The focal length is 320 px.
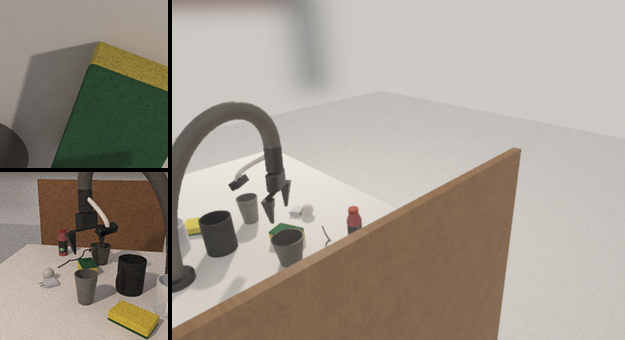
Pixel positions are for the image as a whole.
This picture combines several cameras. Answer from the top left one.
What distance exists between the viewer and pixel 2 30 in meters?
0.198

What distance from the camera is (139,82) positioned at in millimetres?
157

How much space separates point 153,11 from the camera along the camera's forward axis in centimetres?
17.7

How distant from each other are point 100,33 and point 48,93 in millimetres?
55

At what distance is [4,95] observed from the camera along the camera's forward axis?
8.65 inches

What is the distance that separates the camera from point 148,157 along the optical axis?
0.570 feet

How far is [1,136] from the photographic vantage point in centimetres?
21.8

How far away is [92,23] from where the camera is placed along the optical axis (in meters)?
0.186

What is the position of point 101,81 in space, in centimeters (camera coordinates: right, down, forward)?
(0.9, -0.1, 15.7)

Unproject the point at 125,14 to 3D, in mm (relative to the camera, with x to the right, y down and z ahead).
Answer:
(24, -40, 180)

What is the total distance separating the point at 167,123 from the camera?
0.531ft

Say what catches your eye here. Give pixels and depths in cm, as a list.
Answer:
- sponge [119,128]: 16.8 cm
